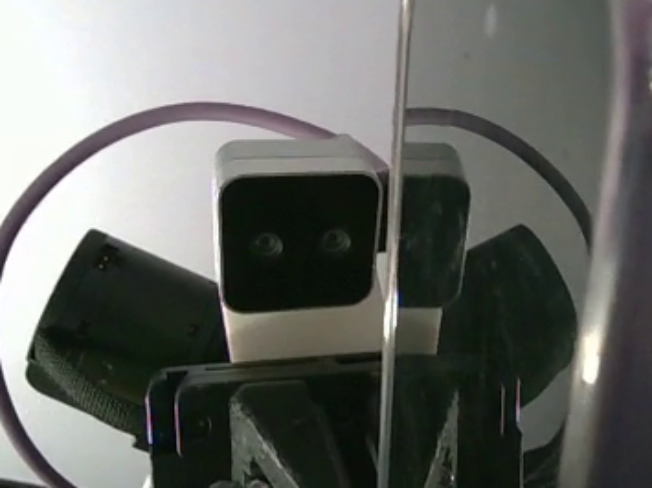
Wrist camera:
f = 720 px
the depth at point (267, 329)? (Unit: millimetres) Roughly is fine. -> 207 millimetres
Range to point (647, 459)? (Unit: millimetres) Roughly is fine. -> 48 millimetres
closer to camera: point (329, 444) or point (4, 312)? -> Point (329, 444)
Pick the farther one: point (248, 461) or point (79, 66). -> Point (79, 66)
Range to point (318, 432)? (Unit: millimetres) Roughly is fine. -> 173 millimetres
